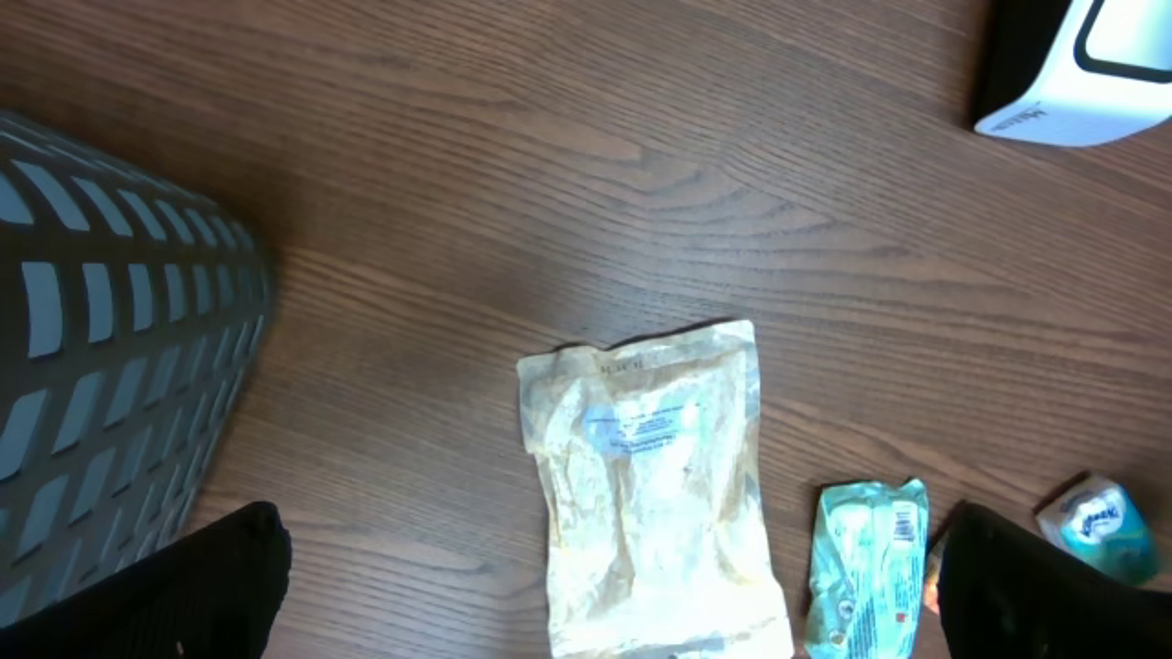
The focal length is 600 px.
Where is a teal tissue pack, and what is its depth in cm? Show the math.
Location: (872, 515)
Edges: (813, 565), (924, 573)
Size in the image = √((924 − 813)² + (573 − 565)²) = 111 px
Actual size ≈ 7.1 cm
Distance = focal length × actual size ÷ size in the image = 600 × 7.1 ÷ 111 = 38.4 cm
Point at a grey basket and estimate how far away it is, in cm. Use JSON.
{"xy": [136, 273], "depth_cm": 19.1}
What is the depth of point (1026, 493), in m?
0.416
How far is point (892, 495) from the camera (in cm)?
39.4
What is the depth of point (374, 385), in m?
0.371
